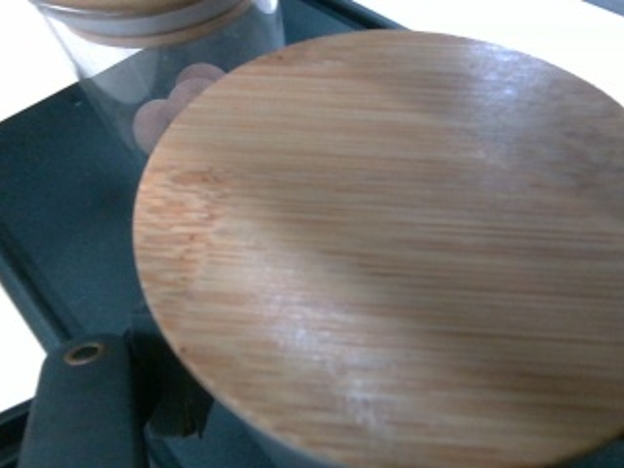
Query: From where the camera is, is point (221, 41) the more distant one compared to point (287, 36)? Reply YES or NO.
Result: NO
Query: I need the actual distance from point (82, 28) to point (131, 172), not the on-screen one. In millimetres, please. No need to be exact. Digits only.
Result: 82
Query: Hey, which is nearer the camera, point (131, 172) or point (231, 36)?
Result: point (231, 36)
Query: What is the distance between the camera and point (117, 127) in millimetres? No need to be exact. Digits only.
Result: 137
